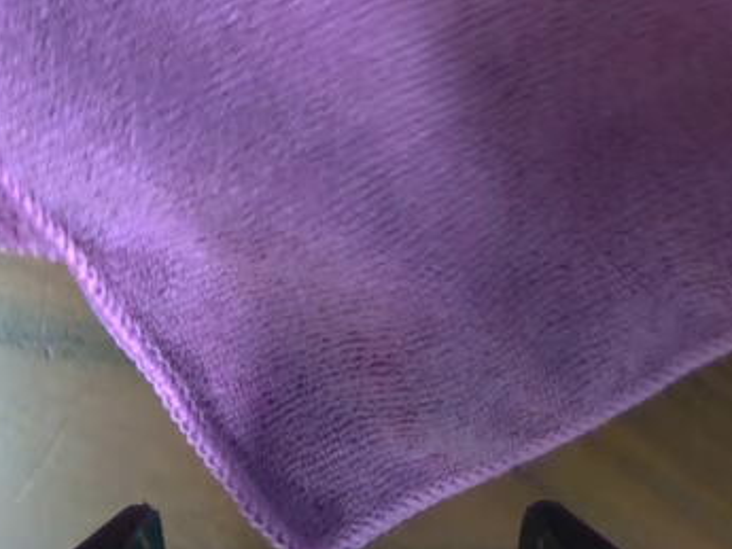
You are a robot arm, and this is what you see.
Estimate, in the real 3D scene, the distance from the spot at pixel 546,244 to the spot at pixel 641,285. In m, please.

0.023 m

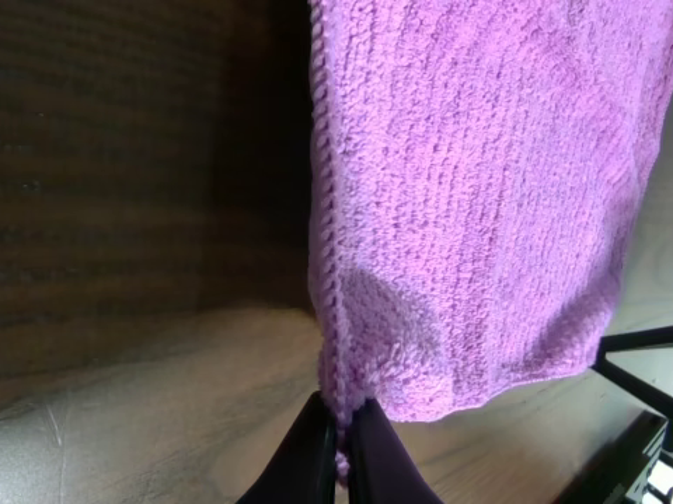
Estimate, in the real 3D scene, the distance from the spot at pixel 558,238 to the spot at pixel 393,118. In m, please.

0.132 m

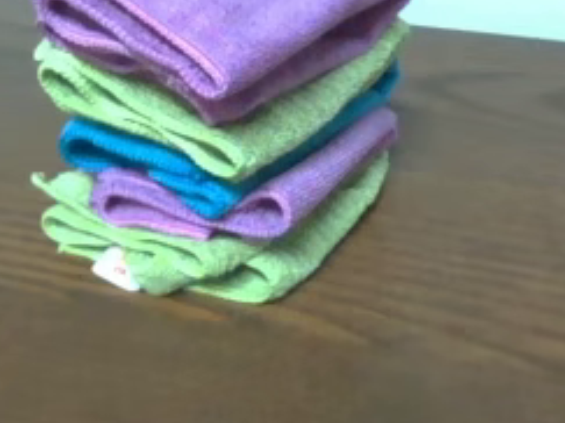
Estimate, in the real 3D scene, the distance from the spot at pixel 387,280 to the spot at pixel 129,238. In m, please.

0.120 m

